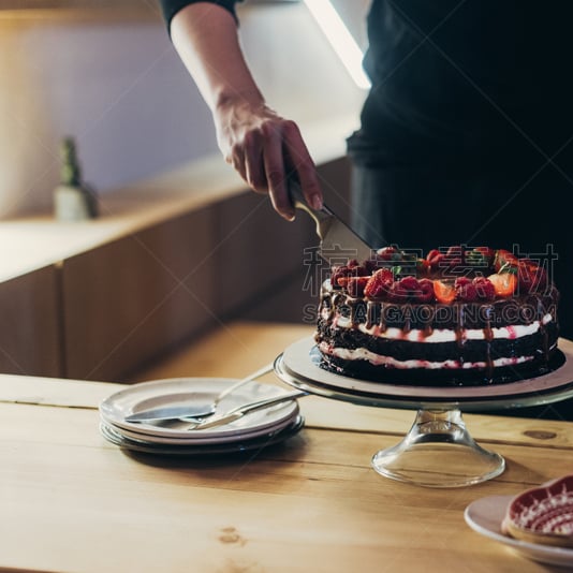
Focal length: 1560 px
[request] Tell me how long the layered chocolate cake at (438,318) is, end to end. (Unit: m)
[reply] 0.232
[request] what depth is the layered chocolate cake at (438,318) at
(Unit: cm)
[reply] 150.5
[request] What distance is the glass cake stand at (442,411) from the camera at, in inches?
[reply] 58.9
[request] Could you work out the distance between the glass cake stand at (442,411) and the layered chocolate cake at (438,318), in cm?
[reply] 9.0
